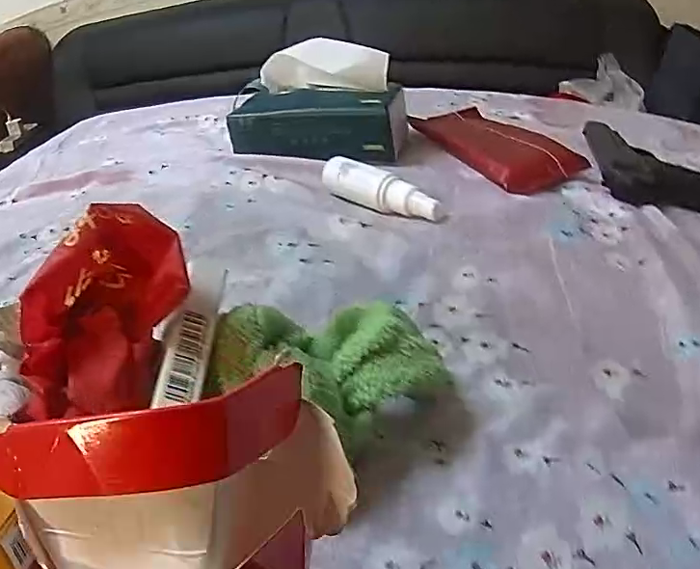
How much distance separates the camera from the lilac flowered tablecloth at (633, 508)?
(a) 202 millimeters
(b) 42 millimeters
(c) 442 millimeters
(d) 93 millimeters
a
Work out how far the dark sofa at (344, 26) is from the white spray bottle at (378, 187).
(a) 623 millimeters
(b) 1245 millimeters
b
Let me check the distance from the green tissue box at (315, 118) to the lilac flowered tablecloth at (633, 508).
(a) 677 millimeters
(b) 390 millimeters
b
Determine whether the dark sofa at (344, 26) or the green cloth at (344, 354) is closer to the camera.
(a) the green cloth
(b) the dark sofa
a
